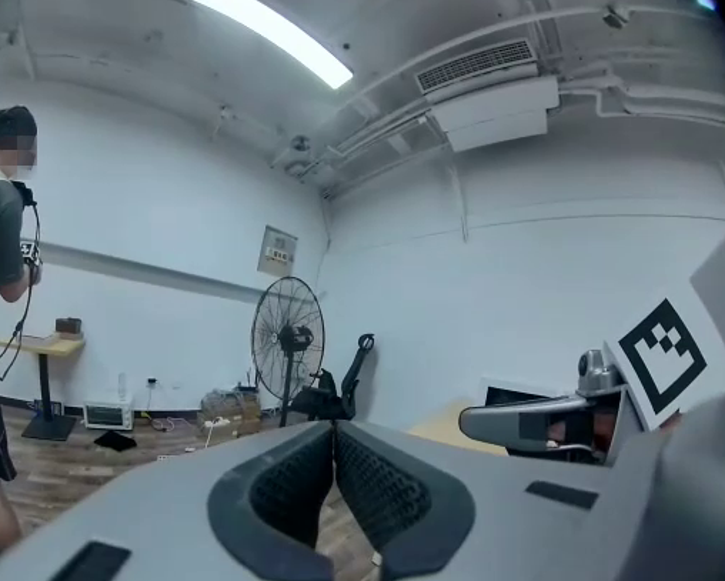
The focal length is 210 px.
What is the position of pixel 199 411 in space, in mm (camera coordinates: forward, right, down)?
(1756, -1772, 1306)

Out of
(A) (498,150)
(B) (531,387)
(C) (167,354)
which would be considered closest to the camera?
(B) (531,387)

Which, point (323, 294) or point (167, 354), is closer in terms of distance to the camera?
point (167, 354)

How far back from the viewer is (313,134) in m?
2.438

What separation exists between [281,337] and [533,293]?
1.992 m

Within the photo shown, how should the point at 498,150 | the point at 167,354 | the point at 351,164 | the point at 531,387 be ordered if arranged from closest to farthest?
the point at 531,387, the point at 167,354, the point at 498,150, the point at 351,164

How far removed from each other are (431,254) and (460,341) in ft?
3.054

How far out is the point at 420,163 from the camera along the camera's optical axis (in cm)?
267.4

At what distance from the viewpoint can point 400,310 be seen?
2.299m

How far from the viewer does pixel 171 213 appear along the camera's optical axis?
1.684 metres

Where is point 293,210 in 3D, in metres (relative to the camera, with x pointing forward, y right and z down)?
(2.919, -0.951, -1.147)

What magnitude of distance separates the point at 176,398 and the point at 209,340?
2.425 feet

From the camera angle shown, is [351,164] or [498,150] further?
[351,164]

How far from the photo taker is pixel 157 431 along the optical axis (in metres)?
1.212

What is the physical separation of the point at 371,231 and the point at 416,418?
7.417 feet

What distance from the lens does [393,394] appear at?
81.36 inches

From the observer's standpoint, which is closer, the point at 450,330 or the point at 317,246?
the point at 450,330

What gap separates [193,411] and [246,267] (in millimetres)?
1770

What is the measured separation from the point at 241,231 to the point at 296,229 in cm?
81.7

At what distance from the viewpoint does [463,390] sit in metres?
1.697

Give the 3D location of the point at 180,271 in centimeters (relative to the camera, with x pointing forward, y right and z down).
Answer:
(175.5, -180.5, -23.4)

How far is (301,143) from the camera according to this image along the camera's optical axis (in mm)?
2154

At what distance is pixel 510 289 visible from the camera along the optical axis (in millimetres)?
1720
